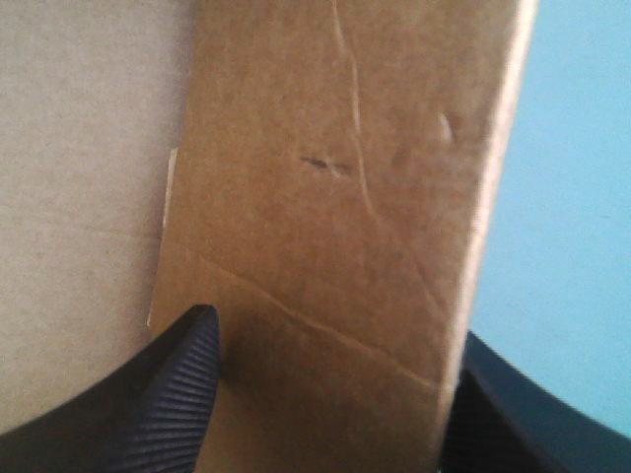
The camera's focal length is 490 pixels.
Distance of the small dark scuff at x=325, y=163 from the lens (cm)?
10.4 centimeters
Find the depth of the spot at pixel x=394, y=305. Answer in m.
0.090 meters
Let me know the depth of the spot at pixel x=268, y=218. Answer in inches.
4.6 inches
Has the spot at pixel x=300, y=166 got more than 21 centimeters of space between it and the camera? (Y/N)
N
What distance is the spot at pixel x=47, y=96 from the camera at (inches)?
6.3 inches
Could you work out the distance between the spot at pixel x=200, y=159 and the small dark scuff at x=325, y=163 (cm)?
5.6 centimeters
